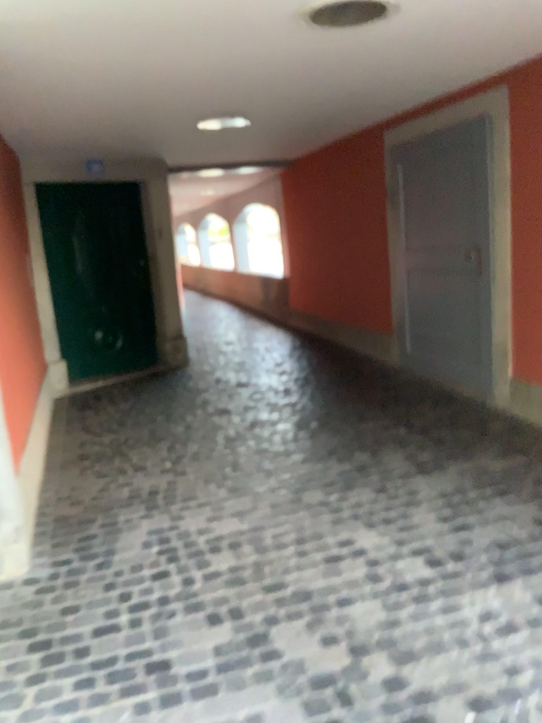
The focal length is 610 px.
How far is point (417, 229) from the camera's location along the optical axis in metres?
4.76

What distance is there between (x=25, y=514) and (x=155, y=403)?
82.9 inches

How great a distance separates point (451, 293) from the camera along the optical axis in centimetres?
449

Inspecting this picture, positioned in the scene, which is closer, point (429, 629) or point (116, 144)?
point (429, 629)

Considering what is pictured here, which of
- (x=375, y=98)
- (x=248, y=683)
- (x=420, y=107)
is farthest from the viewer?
(x=420, y=107)

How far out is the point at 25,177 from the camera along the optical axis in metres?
4.72

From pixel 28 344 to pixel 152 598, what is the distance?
79.3 inches

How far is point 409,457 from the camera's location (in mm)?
3547

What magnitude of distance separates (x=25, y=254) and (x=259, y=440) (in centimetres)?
206

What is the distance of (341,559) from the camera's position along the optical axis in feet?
8.30

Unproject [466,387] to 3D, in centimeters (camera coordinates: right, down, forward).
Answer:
(145, 25, 448)

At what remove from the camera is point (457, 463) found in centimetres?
342

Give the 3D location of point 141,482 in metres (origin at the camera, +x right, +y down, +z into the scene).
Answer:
(-0.72, 0.73, 3.41)

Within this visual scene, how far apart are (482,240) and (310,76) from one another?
1.64 m

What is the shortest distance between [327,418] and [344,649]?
243 centimetres

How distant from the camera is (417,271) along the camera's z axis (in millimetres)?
4852

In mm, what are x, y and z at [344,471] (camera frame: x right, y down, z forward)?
(419, 662, 3404)

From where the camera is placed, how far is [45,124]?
375 cm

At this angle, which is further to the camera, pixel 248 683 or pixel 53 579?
pixel 53 579

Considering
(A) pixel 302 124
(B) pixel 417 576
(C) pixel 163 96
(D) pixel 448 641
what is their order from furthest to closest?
(A) pixel 302 124
(C) pixel 163 96
(B) pixel 417 576
(D) pixel 448 641

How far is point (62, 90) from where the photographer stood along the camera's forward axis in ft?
10.2

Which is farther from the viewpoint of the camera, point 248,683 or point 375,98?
point 375,98

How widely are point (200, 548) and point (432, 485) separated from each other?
1.26m
